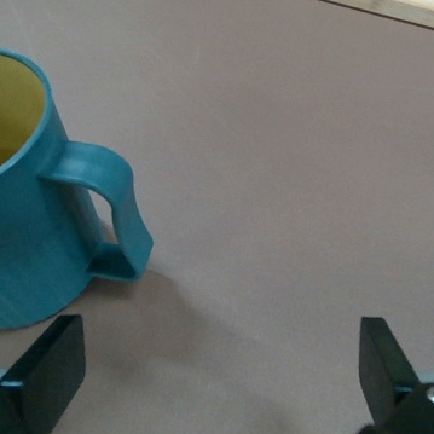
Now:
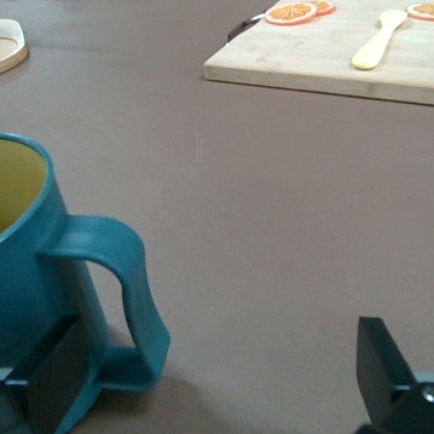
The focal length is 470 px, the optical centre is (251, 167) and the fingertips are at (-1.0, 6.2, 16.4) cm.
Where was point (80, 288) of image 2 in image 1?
[76, 199]
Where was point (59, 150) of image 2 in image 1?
[57, 38]
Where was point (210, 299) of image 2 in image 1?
[192, 205]
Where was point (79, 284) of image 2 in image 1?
[75, 197]
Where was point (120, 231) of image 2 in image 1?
[111, 160]
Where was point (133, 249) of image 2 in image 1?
[123, 177]
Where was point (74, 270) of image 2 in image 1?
[71, 188]
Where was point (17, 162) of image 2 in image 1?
[18, 79]
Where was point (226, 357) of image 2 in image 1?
[202, 259]
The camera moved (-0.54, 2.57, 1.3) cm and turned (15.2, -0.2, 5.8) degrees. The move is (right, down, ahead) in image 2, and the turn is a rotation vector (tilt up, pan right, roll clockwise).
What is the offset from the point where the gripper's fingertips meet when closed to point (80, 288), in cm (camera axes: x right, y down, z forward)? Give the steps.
Match in image 1: (76, 199)
Lens distortion: small
Without the rotation = (76, 199) rotated by (-15.2, 0.2, -5.8) degrees = (78, 348)
Parallax in y = 348 − 288 = 60 px
Pixels from centre = 348 − 167 = 181 px
Depth = (focal length × move down − pixels from centre × move ahead) / parallax = (470 × 2.57 − 181 × 1.3) / 60 = (1207.9 − 235.3) / 60 = 972.6 / 60 = 16.2 cm
Right of the camera = (x − centre x) × depth / focal length = (80 − 251) × 16.2 / 470 = -5.9 cm
Down from the camera = (y − centre y) × depth / focal length = (288 − 167) × 16.2 / 470 = 4.2 cm
Offset = (right, down, depth) − fingertips = (-5.9, 4.2, 16.2) − (-1.0, 6.2, 16.4) = (-4.9, -2.0, -0.2) cm
Between the fingers? no
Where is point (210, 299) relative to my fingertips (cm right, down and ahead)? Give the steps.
Match in image 1: (192, 205)
Lens distortion: small
Without the rotation = (192, 205) rotated by (-15.2, 0.2, -5.8) degrees = (201, 342)
Parallax in y = 342 − 299 = 43 px
Pixels from centre = 342 − 167 = 175 px
Depth = (focal length × move down − pixels from centre × move ahead) / parallax = (470 × 2.57 − 175 × 1.3) / 43 = (1207.9 − 227.5) / 43 = 980.4 / 43 = 22.8 cm
Right of the camera = (x − centre x) × depth / focal length = (210 − 251) × 22.8 / 470 = -2.0 cm
Down from the camera = (y − centre y) × depth / focal length = (299 − 167) × 22.8 / 470 = 6.4 cm
Offset = (right, down, depth) − fingertips = (-2.0, 6.4, 22.8) − (-1.0, 6.2, 16.4) = (-1.0, 0.2, 6.4) cm
Between the fingers? no
